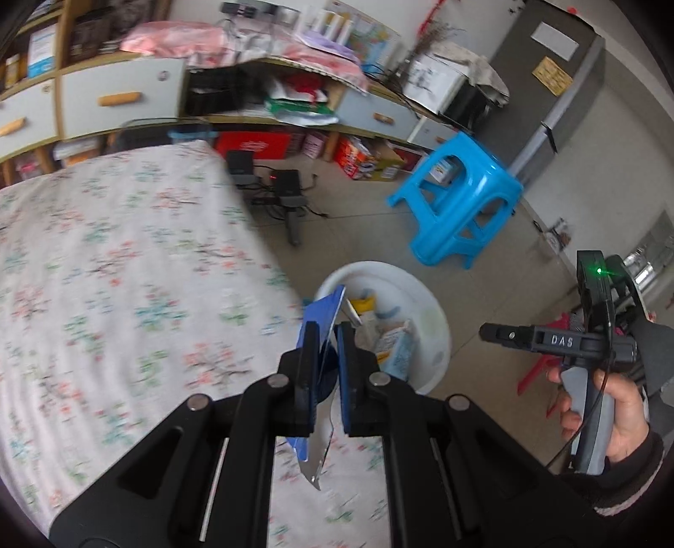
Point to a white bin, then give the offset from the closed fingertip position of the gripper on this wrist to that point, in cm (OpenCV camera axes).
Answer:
(434, 333), offset (15.0, 6.1, 20.2)

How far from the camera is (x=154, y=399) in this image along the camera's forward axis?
5.75 inches

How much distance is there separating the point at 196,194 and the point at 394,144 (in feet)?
3.894

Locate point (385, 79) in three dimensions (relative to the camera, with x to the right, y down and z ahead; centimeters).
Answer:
(28.9, -92.2, 102.0)

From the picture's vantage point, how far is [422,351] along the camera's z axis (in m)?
0.341

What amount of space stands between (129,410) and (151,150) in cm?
34.1

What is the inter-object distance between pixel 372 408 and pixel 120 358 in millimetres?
201

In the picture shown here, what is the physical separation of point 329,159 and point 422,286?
0.903 metres

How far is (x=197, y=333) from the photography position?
193 mm

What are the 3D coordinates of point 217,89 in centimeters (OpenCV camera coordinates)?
(-31.6, -50.7, 57.2)

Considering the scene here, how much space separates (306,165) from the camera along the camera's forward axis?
1.027m

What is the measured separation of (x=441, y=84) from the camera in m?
0.927

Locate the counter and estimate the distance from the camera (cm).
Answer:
(105, 274), 18.0 cm

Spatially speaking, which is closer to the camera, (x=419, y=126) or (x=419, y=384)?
(x=419, y=384)

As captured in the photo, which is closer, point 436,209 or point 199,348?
point 199,348

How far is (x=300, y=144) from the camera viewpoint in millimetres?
1027

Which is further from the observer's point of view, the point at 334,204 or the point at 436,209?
the point at 436,209

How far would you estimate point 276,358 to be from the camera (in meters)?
0.209

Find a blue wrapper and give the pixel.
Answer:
(324, 312)

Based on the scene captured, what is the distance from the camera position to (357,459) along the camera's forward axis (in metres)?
0.173
